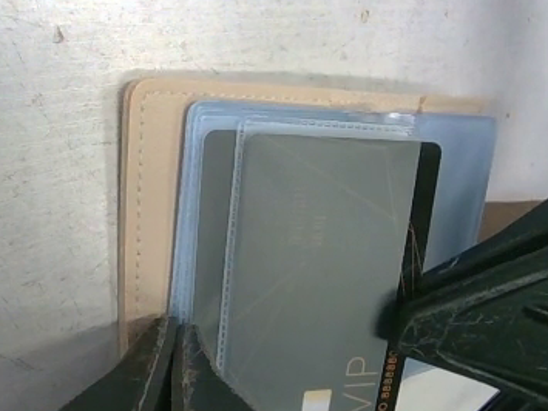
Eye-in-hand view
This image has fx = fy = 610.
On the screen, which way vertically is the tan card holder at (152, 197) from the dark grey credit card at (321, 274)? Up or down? up
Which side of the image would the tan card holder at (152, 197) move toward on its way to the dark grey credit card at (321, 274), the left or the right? right
